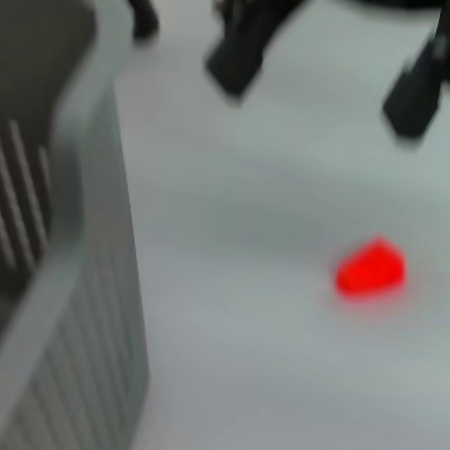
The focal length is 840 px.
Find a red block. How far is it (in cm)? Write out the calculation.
Position in the image: (374, 270)
Opposite edges: (339, 291), (401, 254)
Size in the image = sqrt((401 - 339)^2 + (291 - 254)^2) = 72 px
True size ≈ 3.7 cm
Distance = focal length * true size / size in the image = 840 * 3.7 / 72 = 43.2 cm
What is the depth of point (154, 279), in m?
0.425
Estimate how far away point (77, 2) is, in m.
0.264
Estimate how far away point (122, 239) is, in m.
0.296
